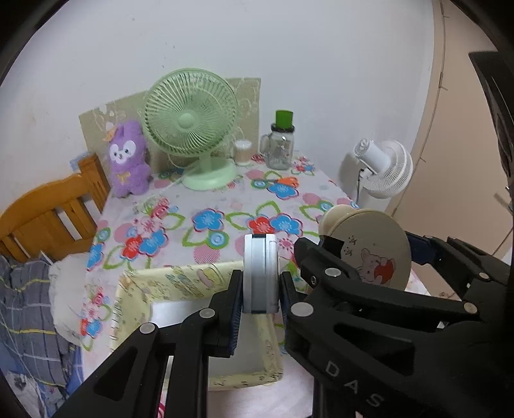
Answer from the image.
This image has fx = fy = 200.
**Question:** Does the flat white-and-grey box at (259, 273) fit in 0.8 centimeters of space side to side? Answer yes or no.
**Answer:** no

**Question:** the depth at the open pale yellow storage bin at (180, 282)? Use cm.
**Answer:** 25.0 centimeters

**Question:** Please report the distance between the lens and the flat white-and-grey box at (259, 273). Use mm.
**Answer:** 103 millimeters

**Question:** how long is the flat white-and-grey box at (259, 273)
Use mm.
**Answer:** 44 millimeters

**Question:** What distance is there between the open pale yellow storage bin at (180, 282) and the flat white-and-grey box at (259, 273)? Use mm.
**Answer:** 190 millimeters

